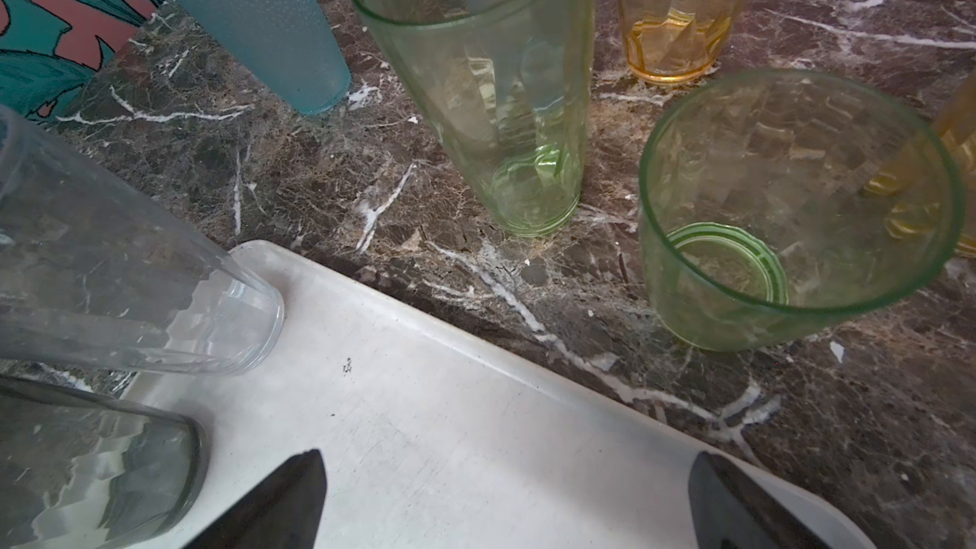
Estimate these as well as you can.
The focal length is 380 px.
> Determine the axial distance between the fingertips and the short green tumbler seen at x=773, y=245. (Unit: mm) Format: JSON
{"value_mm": 109}
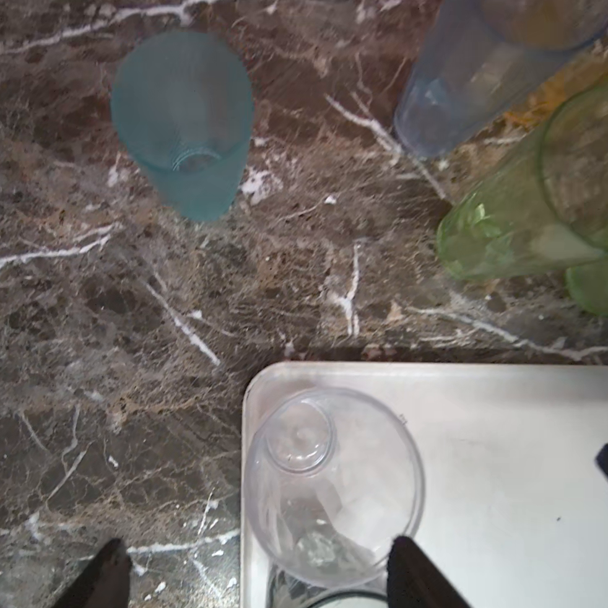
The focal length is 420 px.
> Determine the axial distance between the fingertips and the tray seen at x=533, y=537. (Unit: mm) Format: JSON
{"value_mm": 158}
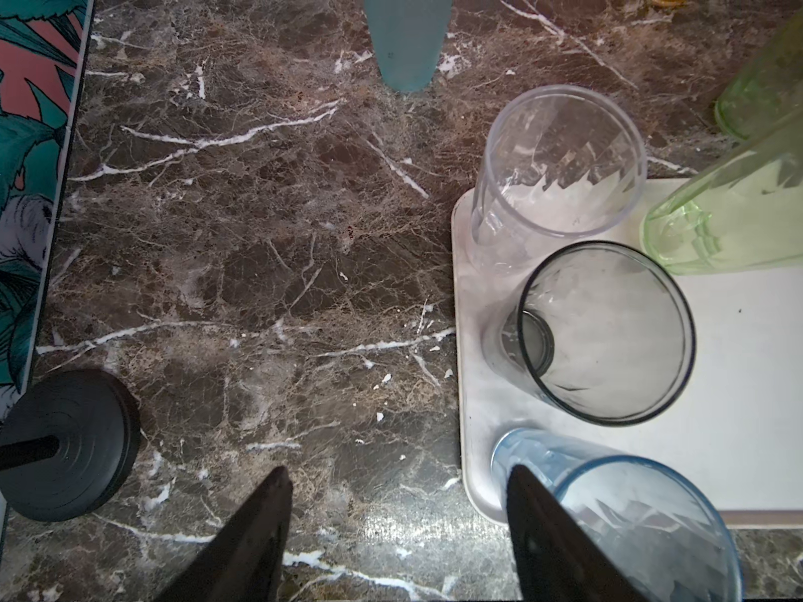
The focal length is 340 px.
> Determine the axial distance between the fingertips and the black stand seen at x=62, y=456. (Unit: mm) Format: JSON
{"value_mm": 126}
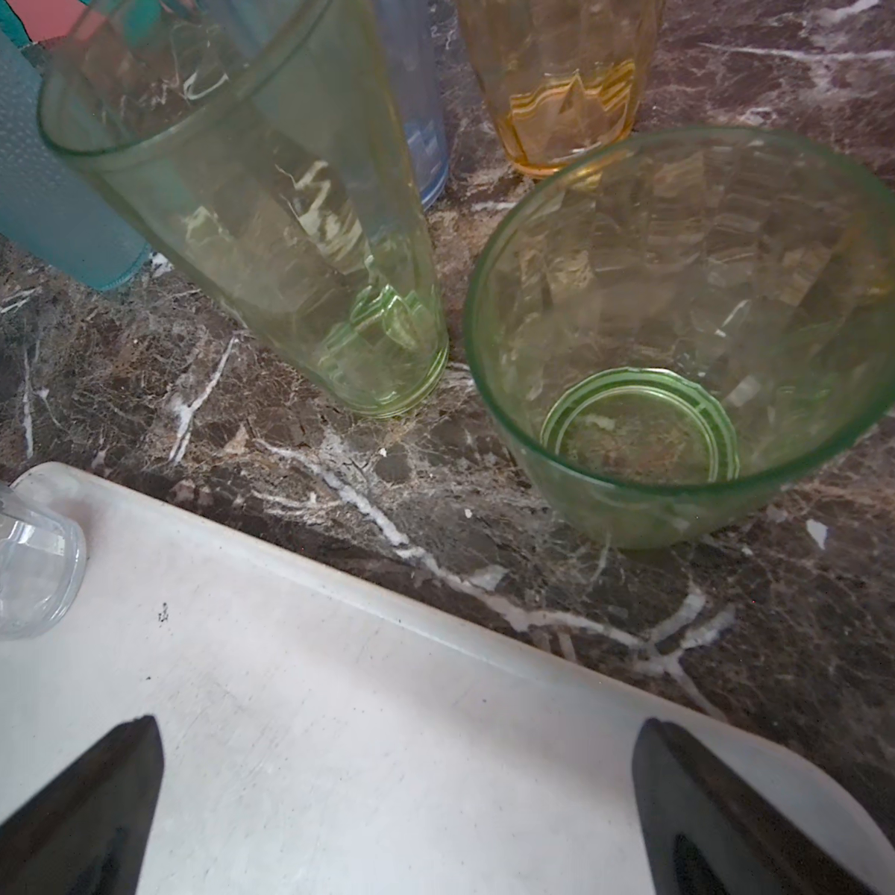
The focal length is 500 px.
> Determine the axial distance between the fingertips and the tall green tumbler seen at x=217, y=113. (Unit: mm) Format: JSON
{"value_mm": 52}
